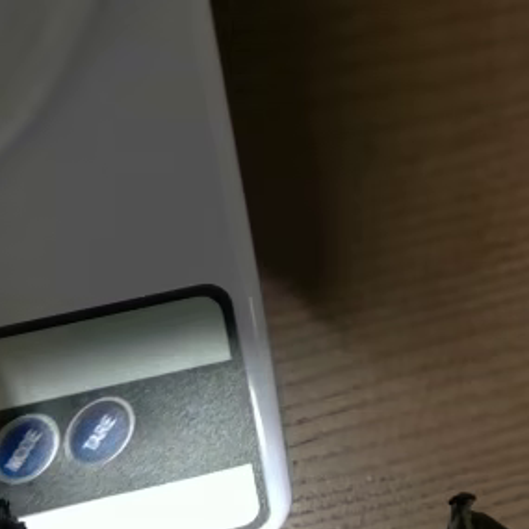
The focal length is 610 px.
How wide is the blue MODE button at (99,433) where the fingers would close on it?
15 millimeters

